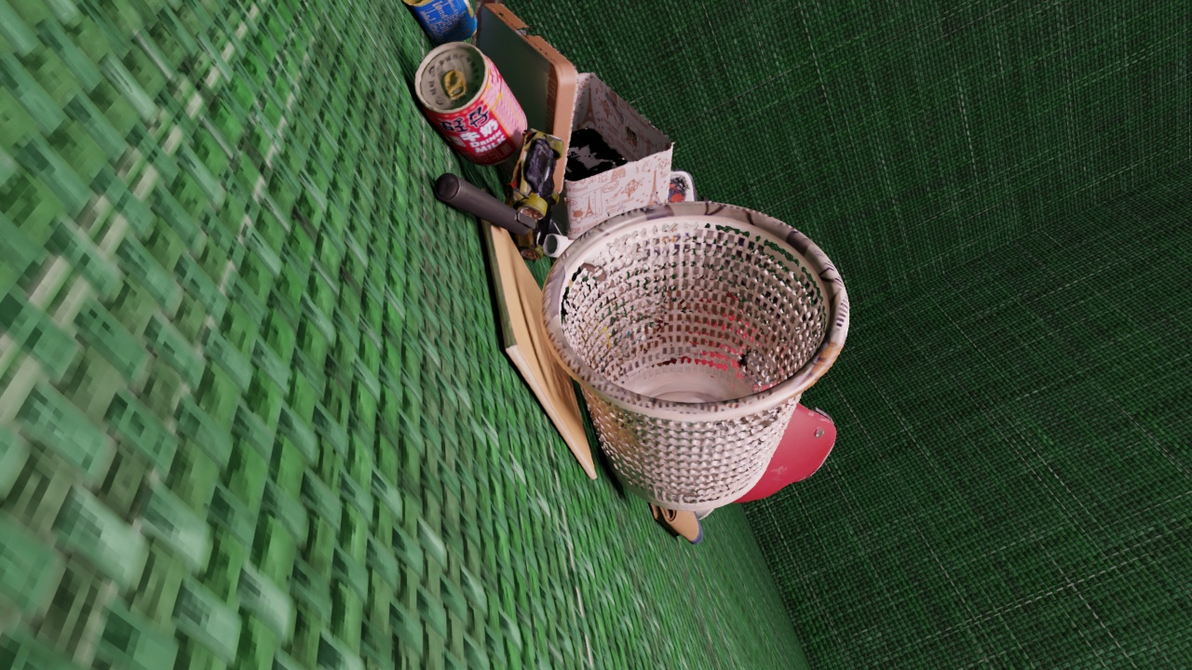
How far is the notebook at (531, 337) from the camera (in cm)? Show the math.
Endpoints: (503, 230), (586, 473)
Actual span ~ 20.3 cm
Span in pixels = sqrt((586 - 503)**2 + (473 - 230)**2) = 257 px
Focal length ~ 850 px
Depth = focal length * actual span / span in pixels = 850 * 20.3 / 257 = 67.1 cm
